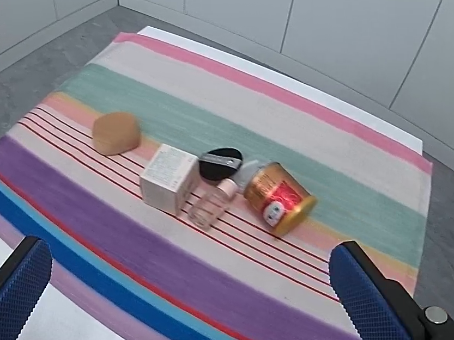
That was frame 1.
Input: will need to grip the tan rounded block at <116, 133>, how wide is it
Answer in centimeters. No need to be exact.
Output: Approx. 6 cm
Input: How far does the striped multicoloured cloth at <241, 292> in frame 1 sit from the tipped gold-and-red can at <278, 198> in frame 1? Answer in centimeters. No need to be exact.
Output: Approx. 10 cm
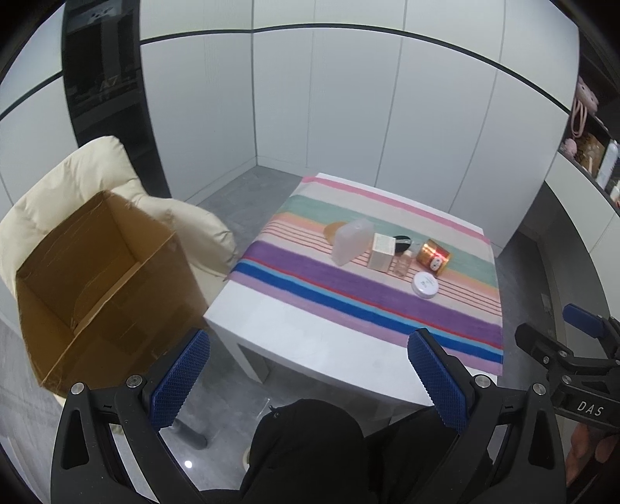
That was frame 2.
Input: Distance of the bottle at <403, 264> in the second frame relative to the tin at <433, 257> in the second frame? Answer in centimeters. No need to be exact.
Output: Approx. 7 cm
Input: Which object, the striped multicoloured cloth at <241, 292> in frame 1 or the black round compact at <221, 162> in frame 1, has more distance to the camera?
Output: The black round compact
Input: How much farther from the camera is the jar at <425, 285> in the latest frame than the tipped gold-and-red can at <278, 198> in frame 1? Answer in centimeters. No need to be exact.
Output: 9 cm
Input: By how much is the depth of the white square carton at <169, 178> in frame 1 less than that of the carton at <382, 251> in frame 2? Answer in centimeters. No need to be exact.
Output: 8 cm
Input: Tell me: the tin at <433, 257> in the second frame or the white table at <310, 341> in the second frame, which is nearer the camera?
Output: The white table
